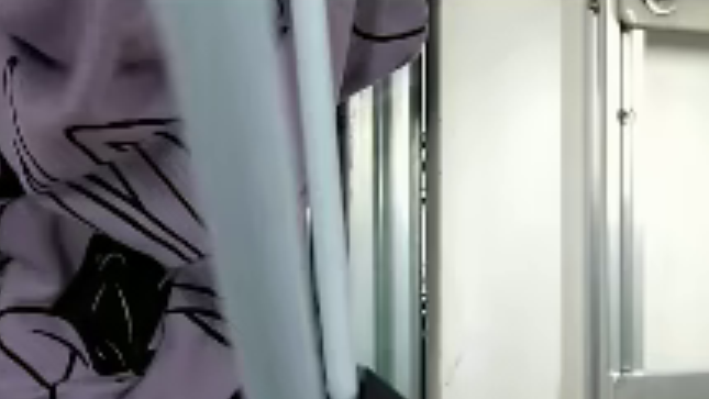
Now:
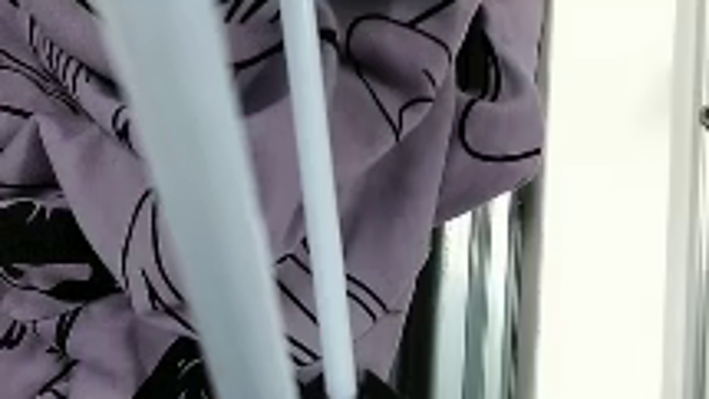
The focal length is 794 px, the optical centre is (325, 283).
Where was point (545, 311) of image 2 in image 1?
[449, 184]
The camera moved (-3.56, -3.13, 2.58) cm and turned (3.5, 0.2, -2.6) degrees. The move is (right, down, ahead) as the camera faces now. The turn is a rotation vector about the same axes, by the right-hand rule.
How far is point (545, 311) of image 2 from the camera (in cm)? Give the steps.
Match in image 1: (449, 184)
Lens distortion: small
Corrected for the turn = (449, 184) rotated by (-3.5, -0.2, 2.6) degrees = (449, 239)
Shift in x = 449 - 545 = -96 px
Pixels from centre = 449 - 325 = 124 px
Depth = (focal length * move right - pixels from centre * move ahead) / shift = (794 * (-3.56) - 124 * 2.58) / (-96) = (-2826.64 - 319.92) / (-96) = -3146.56 / (-96) = 32.8 cm
